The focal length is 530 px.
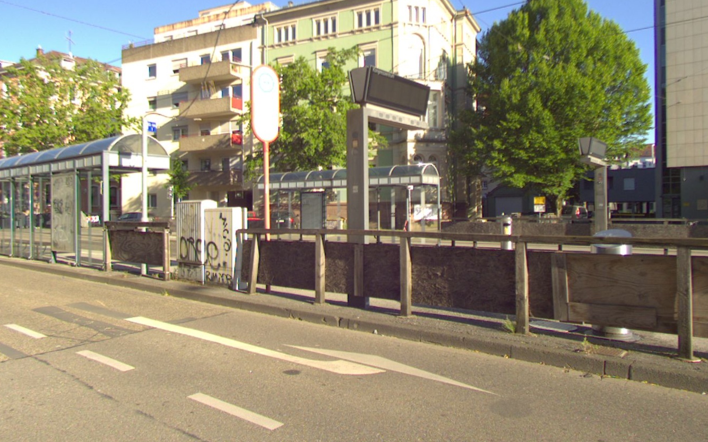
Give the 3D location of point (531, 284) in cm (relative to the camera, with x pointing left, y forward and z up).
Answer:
(-182, 561, -63)

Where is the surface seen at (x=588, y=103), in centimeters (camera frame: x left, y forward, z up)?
(-1229, 2849, 602)

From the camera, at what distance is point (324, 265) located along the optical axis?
737 centimetres

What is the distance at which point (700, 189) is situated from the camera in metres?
34.3

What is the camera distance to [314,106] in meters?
32.8

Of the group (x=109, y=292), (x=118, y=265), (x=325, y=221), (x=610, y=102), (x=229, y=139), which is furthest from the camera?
(x=229, y=139)

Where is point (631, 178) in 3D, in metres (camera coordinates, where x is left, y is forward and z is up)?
(-33.60, 66.37, 5.04)

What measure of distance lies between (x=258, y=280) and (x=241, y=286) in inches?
22.6

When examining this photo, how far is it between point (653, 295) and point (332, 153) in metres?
26.1

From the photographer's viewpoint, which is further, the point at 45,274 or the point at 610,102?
the point at 610,102

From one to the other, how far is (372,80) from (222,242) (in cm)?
364

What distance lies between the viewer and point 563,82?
28909 mm

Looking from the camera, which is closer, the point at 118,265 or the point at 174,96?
the point at 118,265

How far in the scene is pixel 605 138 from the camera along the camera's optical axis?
1149 inches

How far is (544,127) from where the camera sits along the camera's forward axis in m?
28.7

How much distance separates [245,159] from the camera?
40728 mm

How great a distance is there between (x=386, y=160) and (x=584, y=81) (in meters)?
12.9

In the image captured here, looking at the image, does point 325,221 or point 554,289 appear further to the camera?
point 325,221

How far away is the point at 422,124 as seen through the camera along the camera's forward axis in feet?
27.0

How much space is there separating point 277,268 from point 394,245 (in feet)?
7.18

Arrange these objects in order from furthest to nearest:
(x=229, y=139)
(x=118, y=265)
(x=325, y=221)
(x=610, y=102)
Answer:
(x=229, y=139) → (x=610, y=102) → (x=325, y=221) → (x=118, y=265)

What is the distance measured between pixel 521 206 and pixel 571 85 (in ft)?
77.0

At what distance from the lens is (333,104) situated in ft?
111
